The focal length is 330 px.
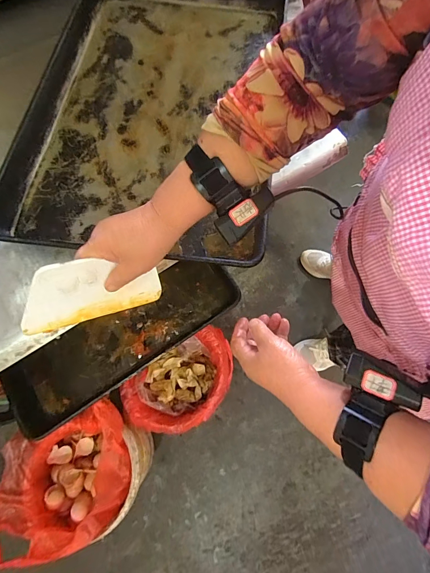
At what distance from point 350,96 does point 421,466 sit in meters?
0.310

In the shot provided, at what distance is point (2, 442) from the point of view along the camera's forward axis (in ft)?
3.785

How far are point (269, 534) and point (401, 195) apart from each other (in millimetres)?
1163

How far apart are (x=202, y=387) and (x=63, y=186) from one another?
67.9 centimetres

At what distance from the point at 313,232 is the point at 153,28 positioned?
893 mm

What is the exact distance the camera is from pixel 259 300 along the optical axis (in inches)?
48.02

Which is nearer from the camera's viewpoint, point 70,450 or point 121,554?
point 70,450

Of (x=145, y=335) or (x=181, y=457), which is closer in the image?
(x=145, y=335)

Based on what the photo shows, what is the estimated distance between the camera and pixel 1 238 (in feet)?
1.578

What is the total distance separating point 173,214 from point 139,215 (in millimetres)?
40

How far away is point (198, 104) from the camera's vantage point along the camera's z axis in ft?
1.871

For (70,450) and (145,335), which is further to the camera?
(70,450)

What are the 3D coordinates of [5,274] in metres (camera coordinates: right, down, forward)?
(-0.300, -0.024, 0.511)

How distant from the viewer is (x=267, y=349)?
376 millimetres

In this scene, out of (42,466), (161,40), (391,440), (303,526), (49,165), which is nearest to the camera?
(391,440)

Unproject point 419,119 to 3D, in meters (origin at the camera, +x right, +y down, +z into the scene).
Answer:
(0.140, -0.115, 0.196)

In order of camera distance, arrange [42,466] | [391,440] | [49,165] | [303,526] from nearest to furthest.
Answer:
[391,440]
[49,165]
[42,466]
[303,526]

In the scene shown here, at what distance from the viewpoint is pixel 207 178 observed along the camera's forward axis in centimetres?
31.0

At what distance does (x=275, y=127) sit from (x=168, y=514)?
3.826 ft

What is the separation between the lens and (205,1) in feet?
2.050

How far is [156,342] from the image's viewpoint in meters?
0.630

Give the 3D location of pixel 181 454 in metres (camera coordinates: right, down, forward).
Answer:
(-0.093, 0.518, 1.130)

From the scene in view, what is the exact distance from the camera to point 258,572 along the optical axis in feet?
3.427
